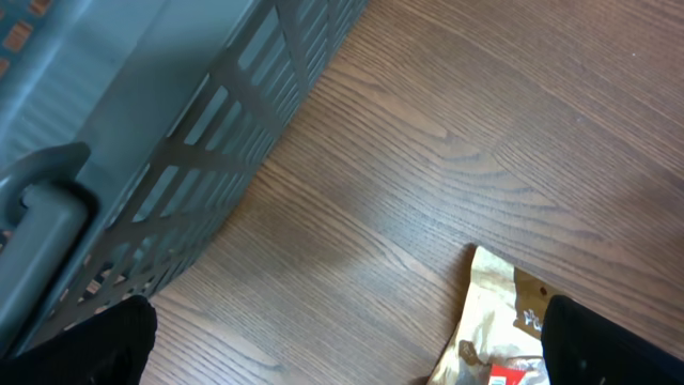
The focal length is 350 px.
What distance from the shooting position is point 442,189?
0.342 m

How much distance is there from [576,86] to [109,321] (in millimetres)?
412

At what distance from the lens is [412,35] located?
13.59 inches

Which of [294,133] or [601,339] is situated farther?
[294,133]

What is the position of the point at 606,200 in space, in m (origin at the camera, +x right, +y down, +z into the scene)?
(0.259, 0.006, 0.340)

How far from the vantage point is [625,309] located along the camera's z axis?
338mm

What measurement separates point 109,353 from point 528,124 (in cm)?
37.0

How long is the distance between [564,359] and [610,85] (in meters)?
0.363

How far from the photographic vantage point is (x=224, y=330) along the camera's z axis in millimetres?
341

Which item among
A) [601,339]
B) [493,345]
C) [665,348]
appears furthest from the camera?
[665,348]

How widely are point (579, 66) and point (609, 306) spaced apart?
23.9 centimetres

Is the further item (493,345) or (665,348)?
(665,348)

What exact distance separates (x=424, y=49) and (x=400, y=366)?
1.028ft

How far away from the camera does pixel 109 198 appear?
10.4 cm

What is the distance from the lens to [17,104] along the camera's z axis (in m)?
0.325

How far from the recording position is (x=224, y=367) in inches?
13.39

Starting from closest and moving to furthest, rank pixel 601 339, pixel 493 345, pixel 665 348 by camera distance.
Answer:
pixel 601 339, pixel 493 345, pixel 665 348

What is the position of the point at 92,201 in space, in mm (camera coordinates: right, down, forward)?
(-76, 2, 103)

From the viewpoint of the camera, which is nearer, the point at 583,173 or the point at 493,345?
the point at 493,345

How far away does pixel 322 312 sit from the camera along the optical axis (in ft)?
1.116

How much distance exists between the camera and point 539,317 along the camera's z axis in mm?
299

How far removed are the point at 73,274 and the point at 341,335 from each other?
27.3cm

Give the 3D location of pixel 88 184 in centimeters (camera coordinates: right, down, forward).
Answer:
(-7.7, -0.3, 10.3)
